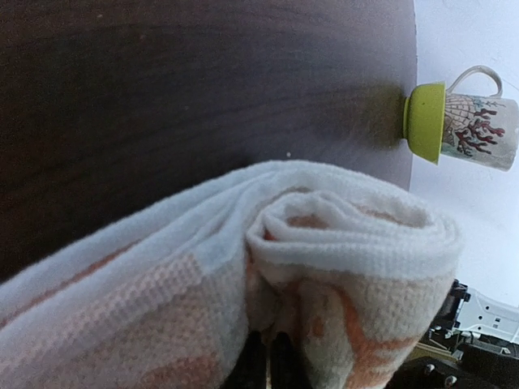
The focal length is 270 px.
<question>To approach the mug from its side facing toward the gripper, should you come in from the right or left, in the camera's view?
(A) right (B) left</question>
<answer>B</answer>
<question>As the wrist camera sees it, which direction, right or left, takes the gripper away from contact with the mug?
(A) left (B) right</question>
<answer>A</answer>
